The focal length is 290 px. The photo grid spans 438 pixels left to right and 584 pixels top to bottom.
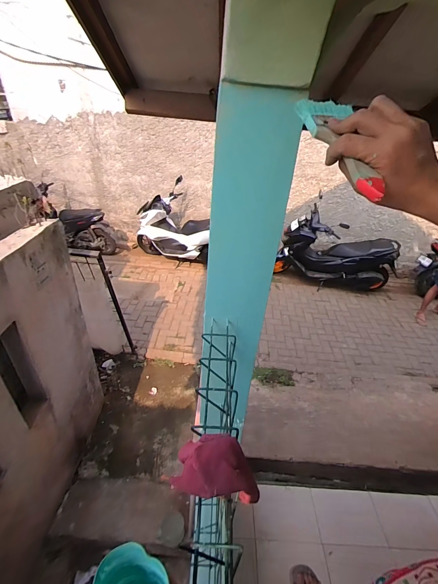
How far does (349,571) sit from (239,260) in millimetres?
2195

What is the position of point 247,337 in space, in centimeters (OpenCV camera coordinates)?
(9.9, 15.9, 100.5)

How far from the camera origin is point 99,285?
277.3 cm

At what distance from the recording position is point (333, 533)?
194.2 cm

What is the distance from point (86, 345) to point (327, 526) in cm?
222.6

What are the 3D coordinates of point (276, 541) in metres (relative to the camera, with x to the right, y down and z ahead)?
(0.383, 1.666, 1.942)

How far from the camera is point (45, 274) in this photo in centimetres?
185.0

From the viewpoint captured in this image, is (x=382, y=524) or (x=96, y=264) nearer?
(x=382, y=524)

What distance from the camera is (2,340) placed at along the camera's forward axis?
1.616m

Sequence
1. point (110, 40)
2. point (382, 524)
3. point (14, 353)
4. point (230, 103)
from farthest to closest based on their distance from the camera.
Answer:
1. point (382, 524)
2. point (14, 353)
3. point (110, 40)
4. point (230, 103)

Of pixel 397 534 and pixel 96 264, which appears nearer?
pixel 397 534

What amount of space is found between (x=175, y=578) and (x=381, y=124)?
2.660 meters

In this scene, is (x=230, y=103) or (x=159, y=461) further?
(x=159, y=461)

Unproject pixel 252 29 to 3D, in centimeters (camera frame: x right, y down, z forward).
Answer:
(6.0, -47.0, 52.1)

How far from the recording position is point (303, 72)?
1.881ft

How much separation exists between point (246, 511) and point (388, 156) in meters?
2.403

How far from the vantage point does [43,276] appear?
72.59 inches

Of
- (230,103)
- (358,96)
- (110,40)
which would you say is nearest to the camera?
(230,103)

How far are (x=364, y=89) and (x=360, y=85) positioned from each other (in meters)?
0.027

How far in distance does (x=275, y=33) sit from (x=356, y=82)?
3.472 feet

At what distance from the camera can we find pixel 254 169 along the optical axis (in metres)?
0.716

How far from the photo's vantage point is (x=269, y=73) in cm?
58.1

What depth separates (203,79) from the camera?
1.301 meters
